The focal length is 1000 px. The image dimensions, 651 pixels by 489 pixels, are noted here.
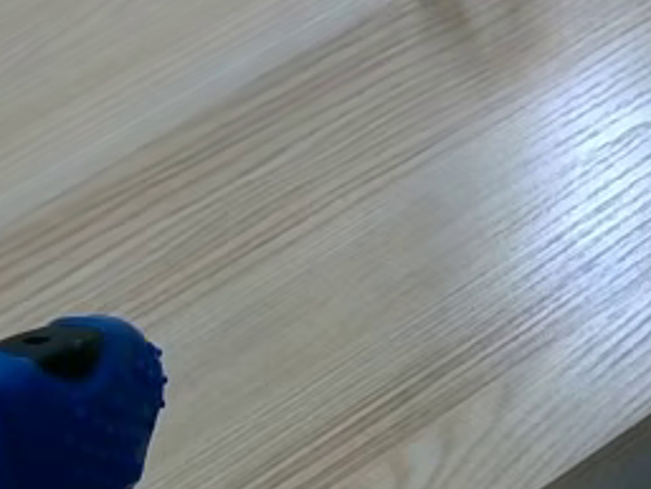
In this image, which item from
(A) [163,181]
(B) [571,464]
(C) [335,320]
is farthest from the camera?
(A) [163,181]

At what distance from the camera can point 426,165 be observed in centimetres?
35.1

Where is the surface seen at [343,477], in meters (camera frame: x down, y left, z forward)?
(0.070, -0.006, 0.298)

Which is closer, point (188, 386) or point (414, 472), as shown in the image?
point (414, 472)

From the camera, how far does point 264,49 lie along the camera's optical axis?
406 mm

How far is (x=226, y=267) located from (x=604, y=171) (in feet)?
0.437

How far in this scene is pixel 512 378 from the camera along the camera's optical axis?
0.298 m

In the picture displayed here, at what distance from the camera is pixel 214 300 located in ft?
1.140

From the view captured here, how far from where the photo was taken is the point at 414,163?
35.4 centimetres

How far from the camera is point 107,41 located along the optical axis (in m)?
0.436

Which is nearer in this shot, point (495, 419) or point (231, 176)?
point (495, 419)

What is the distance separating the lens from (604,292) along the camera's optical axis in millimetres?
304

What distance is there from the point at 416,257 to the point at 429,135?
51mm

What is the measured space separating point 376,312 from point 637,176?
0.098 m

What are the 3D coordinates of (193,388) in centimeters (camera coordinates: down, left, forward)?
(4.7, 4.2, 33.1)

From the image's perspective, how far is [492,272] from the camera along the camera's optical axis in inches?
12.60

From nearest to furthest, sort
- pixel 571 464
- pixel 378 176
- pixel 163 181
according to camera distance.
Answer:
pixel 571 464, pixel 378 176, pixel 163 181

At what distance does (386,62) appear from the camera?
38.3 centimetres

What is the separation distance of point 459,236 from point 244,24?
5.63 inches

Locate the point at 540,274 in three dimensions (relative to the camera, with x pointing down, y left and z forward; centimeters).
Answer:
(1.0, -6.9, 31.4)

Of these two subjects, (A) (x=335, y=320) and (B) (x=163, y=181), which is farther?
(B) (x=163, y=181)

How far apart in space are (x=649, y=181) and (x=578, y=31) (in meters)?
0.073

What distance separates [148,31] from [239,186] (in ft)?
0.323
